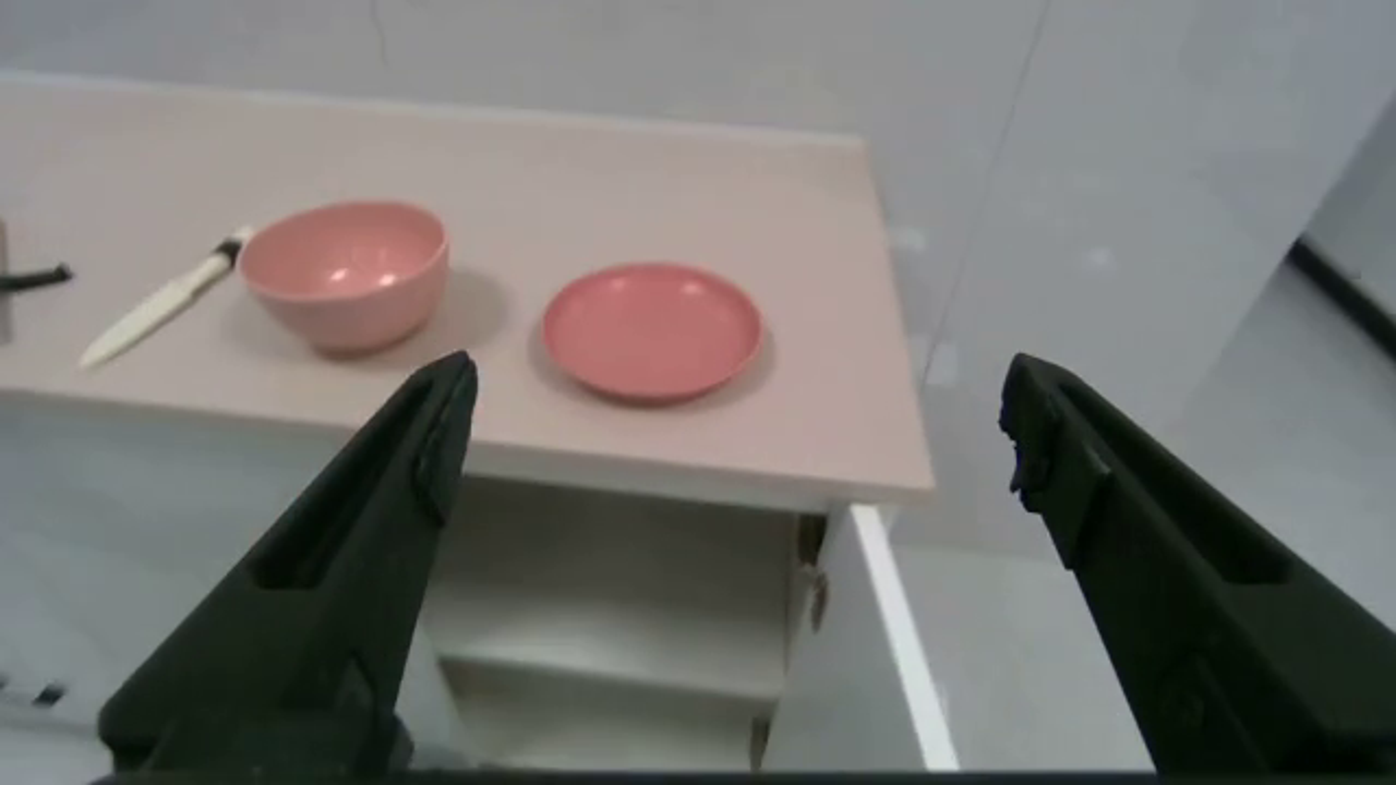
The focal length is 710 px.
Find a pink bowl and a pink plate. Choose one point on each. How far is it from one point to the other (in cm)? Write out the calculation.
Pink bowl: at (345, 273), depth ≈ 58.0 cm
Pink plate: at (653, 332), depth ≈ 57.5 cm
Difference across the image ≈ 25.6 cm
Depth difference = 58.0 - 57.5 = 0.5 cm
Straight-line distance = √(difference across the image² + depth difference²) = √(25.6² + 0.5²) = 25.6 cm
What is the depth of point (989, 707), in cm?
111.0
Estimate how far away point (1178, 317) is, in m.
1.041
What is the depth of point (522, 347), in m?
0.549
